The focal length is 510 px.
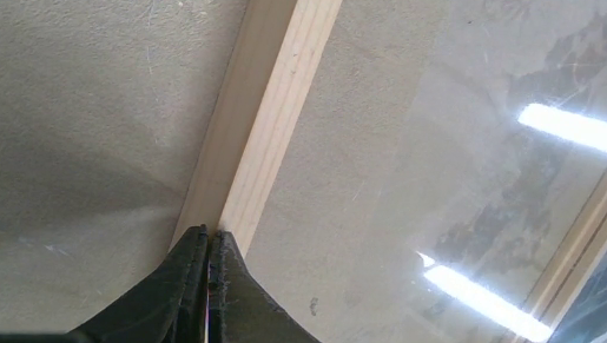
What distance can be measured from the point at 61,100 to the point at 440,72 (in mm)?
144

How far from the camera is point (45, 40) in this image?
110 millimetres

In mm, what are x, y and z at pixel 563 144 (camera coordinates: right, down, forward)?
(145, -16, 305)

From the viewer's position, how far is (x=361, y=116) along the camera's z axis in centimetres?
19.0

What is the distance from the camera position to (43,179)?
0.411 ft

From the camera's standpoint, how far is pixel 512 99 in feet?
0.812

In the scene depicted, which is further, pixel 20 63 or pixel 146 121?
pixel 146 121

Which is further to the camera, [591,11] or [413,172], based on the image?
[591,11]

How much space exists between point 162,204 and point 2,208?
46 millimetres

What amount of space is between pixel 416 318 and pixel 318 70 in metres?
0.189

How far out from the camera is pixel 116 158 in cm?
13.6

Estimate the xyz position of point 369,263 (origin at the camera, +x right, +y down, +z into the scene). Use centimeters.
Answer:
(3.0, 4.3, 24.3)

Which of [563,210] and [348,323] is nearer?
[348,323]

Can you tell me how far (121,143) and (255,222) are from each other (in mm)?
47

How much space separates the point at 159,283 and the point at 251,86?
0.062m

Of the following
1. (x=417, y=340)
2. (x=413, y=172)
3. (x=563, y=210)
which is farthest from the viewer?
(x=563, y=210)

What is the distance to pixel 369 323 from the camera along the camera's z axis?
272mm

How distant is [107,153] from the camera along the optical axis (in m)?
0.133

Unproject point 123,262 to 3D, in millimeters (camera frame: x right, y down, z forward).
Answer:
(-57, 29, 155)

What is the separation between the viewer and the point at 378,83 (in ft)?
0.613

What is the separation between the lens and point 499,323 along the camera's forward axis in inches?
15.18

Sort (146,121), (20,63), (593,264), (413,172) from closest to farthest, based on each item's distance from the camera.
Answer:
(20,63)
(146,121)
(413,172)
(593,264)

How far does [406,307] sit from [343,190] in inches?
4.46
